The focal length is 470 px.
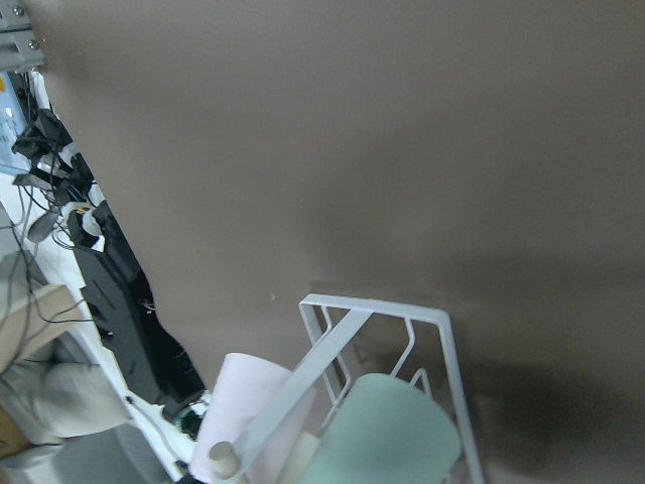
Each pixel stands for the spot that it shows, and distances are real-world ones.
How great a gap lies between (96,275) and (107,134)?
21.9 centimetres

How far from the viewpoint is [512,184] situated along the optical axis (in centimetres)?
26.8

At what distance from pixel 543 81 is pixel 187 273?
0.404m

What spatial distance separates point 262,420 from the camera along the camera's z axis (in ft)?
0.923

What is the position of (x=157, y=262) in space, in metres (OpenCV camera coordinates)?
(-0.194, 0.021, 0.549)

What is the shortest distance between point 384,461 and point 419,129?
191 millimetres

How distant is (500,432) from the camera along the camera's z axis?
1.188 feet

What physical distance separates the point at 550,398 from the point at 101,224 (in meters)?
0.575

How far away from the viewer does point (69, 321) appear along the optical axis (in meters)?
1.051

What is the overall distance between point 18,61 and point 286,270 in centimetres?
34.3

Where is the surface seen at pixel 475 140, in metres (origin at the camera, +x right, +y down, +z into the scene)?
(0.087, -0.060, 0.269)

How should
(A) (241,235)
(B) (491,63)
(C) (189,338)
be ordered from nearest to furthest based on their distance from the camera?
(B) (491,63)
(A) (241,235)
(C) (189,338)

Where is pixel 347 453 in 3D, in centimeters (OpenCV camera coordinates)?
(1.3, 11.2, 25.3)

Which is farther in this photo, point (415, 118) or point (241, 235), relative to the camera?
point (241, 235)

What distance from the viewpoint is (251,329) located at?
498mm

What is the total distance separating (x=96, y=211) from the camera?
0.655m

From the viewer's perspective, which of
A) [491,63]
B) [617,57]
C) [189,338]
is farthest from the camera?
[189,338]

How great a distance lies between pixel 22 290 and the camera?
1.037 metres

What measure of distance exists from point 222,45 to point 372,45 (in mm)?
126

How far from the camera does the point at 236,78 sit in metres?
0.351

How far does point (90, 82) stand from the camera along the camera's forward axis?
46.2 centimetres

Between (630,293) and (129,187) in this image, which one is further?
(129,187)

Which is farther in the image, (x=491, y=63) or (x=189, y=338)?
(x=189, y=338)
